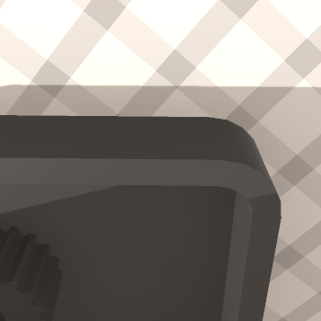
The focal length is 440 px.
- What's the distance between the tray seen at column 82, row 225 and point column 265, row 120? (in cm) No need to be exact.
- 5 cm
- Say the depth of point column 51, row 271. (in cm) No need to be exact.
- 11 cm
- If I drew a straight line from point column 179, row 146 to point column 51, row 271, how long would it be? (in cm) No need to be exact.
- 5 cm
- Next, the distance between point column 179, row 108 and point column 174, row 56. (in cm) No need to be exact.
- 1 cm
